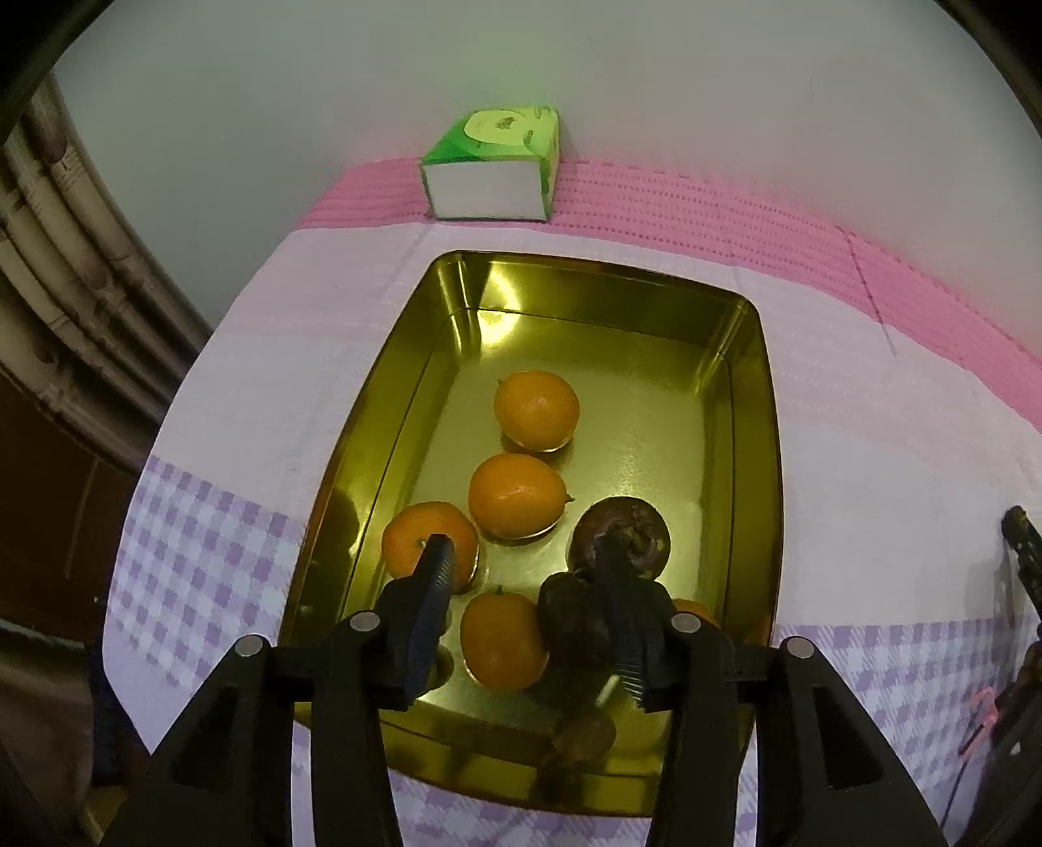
open gripper how much for the orange fruit @ (537,407)? Answer in cm. Round it. Don't use digits.

Four centimetres

From where this photo was taken, how far away is the tissue box? Answer in cm. Round it. Don't use digits.

Twenty-four centimetres

Figure out whether the orange fruit @ (537,407) or the gold tin is nearer the camera.

The orange fruit

Distance of the orange fruit @ (537,407) relative to the tissue box @ (493,166)? Answer in cm. Round it. Don't use digits.

Twenty centimetres

